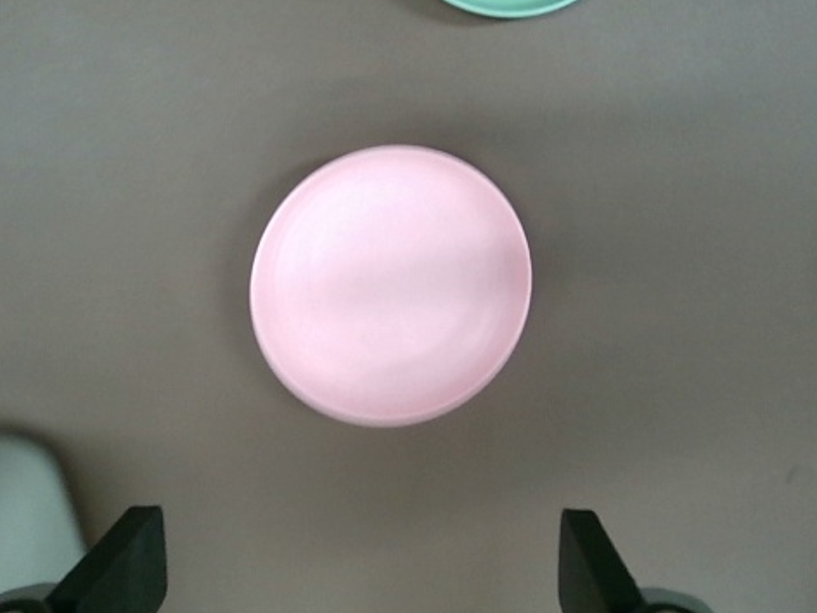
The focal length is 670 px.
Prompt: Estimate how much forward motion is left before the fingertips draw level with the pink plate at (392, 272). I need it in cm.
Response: 32.9 cm

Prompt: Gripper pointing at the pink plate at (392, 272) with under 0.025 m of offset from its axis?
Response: no

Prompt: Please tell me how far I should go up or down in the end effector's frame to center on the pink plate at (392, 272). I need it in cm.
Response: up: 5.1 cm

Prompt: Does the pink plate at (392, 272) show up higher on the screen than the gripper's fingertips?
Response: yes

